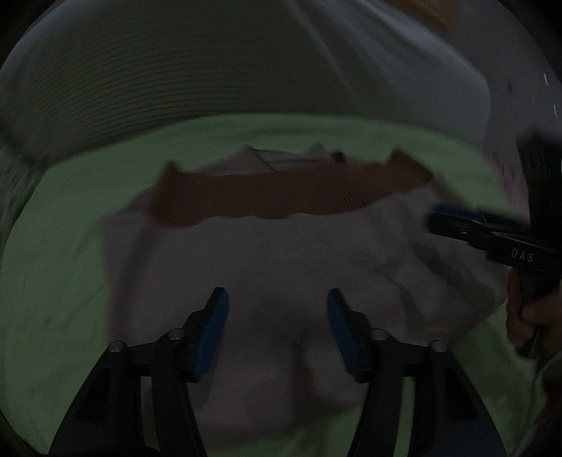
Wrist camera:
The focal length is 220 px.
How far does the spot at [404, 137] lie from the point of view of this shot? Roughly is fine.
Somewhere near 393 mm.
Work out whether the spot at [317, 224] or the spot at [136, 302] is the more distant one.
The spot at [317, 224] is more distant.
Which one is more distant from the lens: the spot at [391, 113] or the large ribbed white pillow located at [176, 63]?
The spot at [391, 113], I'd say.
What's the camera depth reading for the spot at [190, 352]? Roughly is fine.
Approximately 67 mm.
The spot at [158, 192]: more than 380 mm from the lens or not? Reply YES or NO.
NO.
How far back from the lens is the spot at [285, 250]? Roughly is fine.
Its depth is about 188 mm.
